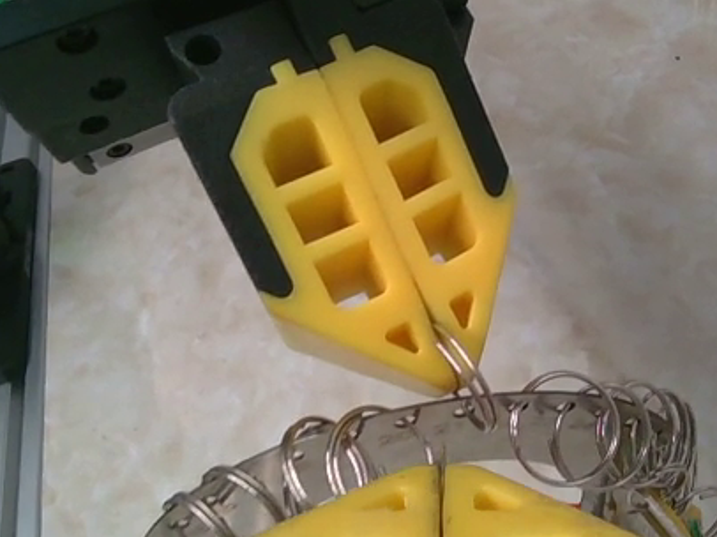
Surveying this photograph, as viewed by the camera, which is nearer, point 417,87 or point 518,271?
point 417,87

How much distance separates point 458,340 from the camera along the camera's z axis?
127 millimetres

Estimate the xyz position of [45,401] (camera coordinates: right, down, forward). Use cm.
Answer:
(-16.7, 7.1, 39.7)

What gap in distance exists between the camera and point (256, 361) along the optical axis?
0.380 meters

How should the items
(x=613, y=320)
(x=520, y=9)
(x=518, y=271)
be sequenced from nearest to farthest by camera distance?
(x=613, y=320) < (x=518, y=271) < (x=520, y=9)

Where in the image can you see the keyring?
(407, 426)

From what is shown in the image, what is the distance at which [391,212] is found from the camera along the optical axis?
12.5 cm

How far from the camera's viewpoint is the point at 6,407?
40.2cm

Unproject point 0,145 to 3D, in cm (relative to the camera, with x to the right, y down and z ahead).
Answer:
(-27.9, -9.7, 57.5)

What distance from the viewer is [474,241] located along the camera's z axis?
0.129 metres

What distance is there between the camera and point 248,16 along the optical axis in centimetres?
12.7

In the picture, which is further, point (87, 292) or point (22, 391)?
point (87, 292)

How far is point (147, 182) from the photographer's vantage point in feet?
1.644

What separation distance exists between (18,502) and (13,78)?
298 millimetres

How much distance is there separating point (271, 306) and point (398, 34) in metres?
0.054

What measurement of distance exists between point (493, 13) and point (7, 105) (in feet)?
1.592

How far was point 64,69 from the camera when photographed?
4.98 inches

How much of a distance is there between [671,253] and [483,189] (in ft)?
0.898
